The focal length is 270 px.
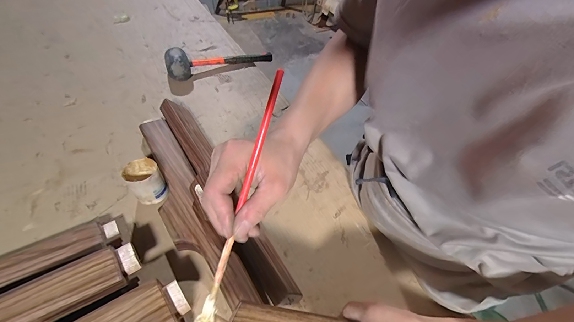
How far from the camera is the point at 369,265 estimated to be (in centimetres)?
47.1

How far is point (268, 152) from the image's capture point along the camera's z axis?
25.4 centimetres

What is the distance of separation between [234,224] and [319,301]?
0.281 meters

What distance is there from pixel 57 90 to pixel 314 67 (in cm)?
87.1

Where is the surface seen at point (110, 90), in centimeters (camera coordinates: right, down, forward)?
(-54.9, -22.0, 83.2)

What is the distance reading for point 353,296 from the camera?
1.451ft

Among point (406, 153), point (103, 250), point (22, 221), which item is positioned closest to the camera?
point (406, 153)

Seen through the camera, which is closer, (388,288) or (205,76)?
(388,288)

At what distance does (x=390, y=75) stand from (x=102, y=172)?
636mm

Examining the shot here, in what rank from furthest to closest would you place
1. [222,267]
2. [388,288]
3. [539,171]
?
[388,288] → [222,267] → [539,171]

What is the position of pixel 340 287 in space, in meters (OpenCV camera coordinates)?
(0.090, 0.212, 0.450)

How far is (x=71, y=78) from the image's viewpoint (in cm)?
86.3

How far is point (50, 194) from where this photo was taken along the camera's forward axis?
0.569 meters

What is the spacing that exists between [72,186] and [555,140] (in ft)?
2.493

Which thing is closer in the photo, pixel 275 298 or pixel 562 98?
pixel 562 98

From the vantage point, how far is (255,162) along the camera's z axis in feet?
0.797

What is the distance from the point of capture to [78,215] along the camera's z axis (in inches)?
21.06

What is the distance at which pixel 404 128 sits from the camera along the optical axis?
34.2cm

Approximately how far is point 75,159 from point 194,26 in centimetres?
79.4

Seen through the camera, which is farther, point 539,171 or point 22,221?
point 22,221

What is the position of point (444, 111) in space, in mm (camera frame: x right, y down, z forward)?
(154, -48, 262)

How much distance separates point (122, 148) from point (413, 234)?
66.7 cm

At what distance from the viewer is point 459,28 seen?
7.37 inches
